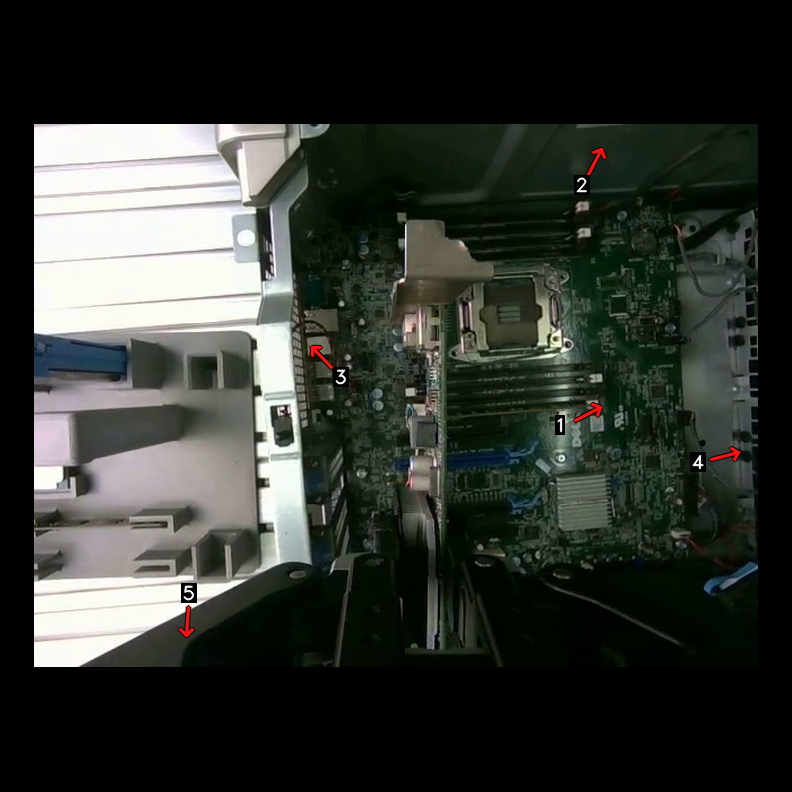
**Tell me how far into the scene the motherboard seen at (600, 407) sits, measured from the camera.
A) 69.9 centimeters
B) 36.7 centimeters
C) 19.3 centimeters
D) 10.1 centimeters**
B) 36.7 centimeters

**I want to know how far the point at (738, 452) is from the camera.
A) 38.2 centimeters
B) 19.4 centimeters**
A) 38.2 centimeters

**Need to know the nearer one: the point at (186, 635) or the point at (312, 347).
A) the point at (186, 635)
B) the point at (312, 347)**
A) the point at (186, 635)

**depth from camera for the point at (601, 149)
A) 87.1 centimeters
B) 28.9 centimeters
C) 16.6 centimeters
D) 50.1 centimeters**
B) 28.9 centimeters

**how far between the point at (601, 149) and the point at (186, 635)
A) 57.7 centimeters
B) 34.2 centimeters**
B) 34.2 centimeters

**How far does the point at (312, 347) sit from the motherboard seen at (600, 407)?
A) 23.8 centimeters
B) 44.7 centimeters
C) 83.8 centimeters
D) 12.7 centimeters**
A) 23.8 centimeters

